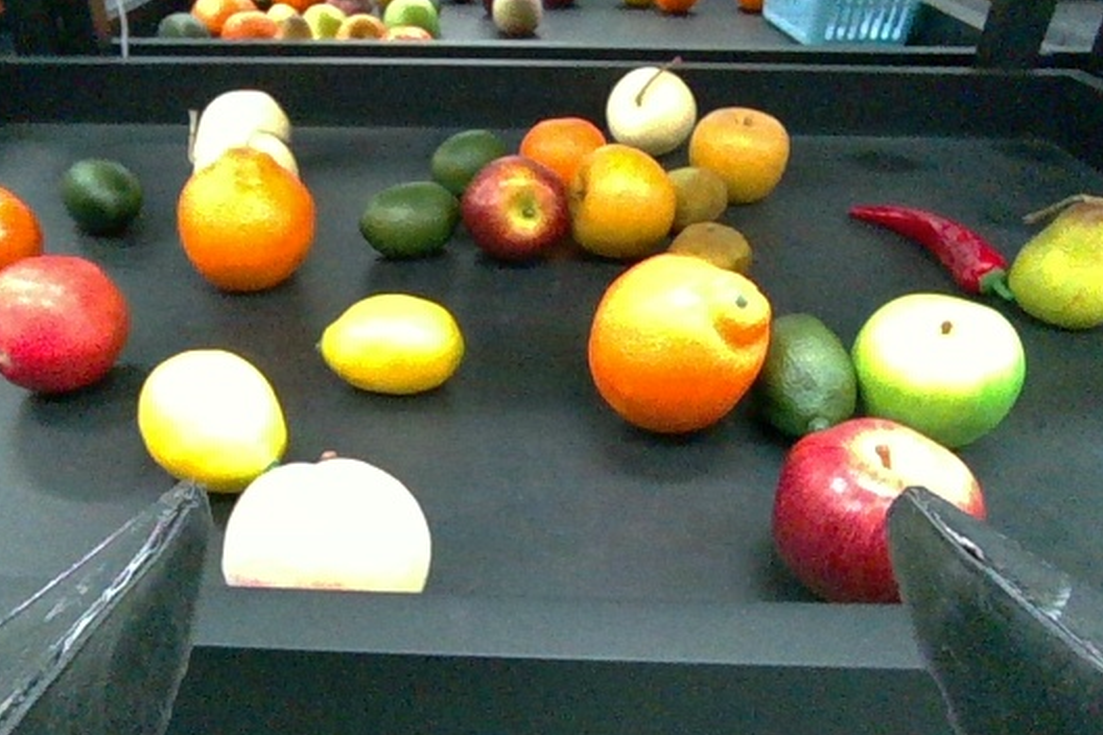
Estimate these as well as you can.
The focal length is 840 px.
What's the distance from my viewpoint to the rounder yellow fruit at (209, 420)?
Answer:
The rounder yellow fruit at (209, 420) sits about 416 mm away.
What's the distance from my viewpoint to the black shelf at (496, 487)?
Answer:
The black shelf at (496, 487) sits about 434 mm away.
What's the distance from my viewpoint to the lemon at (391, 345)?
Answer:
The lemon at (391, 345) sits about 485 mm away.
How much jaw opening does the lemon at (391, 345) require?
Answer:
Somewhere near 59 mm.
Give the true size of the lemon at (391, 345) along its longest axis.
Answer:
Looks like 89 mm.
